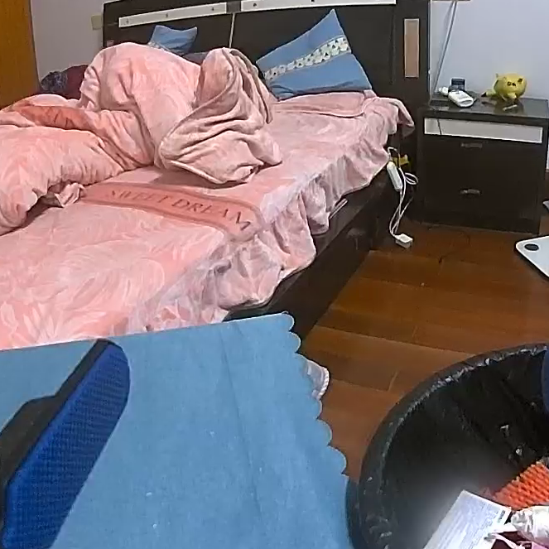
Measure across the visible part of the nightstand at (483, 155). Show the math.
Physical span ≈ 48.1 cm
Opposite edges: (421, 147), (546, 163)
Apparent span = sqrt((546 - 421)^2 + (163 - 147)^2) = 126 px
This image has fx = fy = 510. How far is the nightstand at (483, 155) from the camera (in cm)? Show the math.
Distance from the camera = focal length * physical span / apparent span = 510 * 48.1 / 126 = 194.7 cm
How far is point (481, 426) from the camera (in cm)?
48.2
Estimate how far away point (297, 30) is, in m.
2.276
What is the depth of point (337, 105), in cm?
188.8
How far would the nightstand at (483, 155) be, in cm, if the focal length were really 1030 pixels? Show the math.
Distance from the camera = focal length * physical span / apparent span = 1030 * 48.1 / 126 = 393.2 cm
